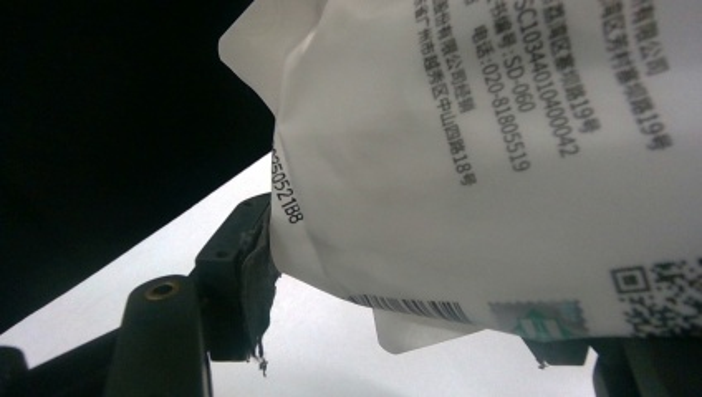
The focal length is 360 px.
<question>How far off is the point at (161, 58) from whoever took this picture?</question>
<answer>~0.842 meters</answer>
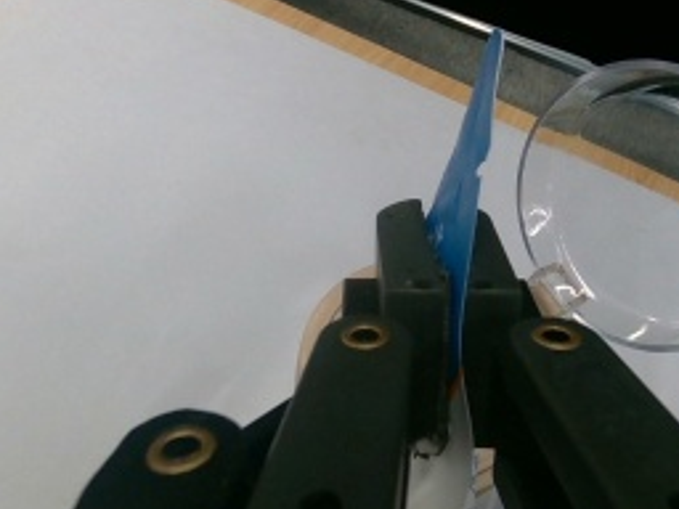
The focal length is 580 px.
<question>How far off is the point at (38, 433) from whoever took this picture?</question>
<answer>~0.250 meters</answer>
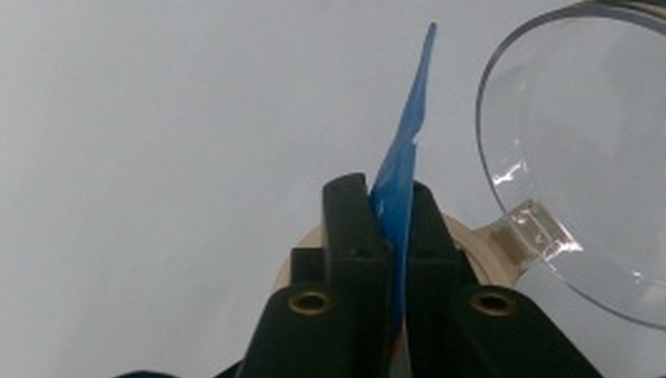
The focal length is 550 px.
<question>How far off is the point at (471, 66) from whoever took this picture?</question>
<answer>~0.299 meters</answer>
